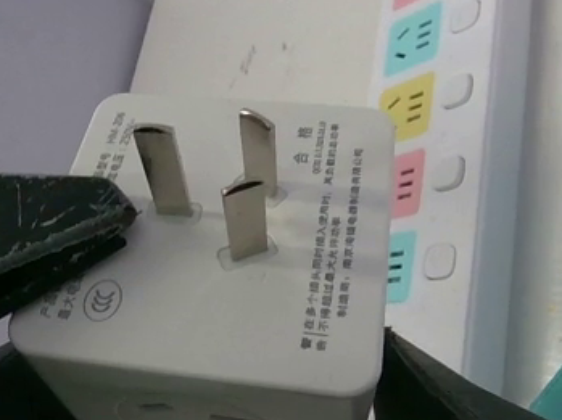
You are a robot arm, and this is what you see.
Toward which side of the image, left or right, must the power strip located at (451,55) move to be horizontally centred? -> left
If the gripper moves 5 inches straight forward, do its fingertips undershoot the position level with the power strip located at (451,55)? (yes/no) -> yes
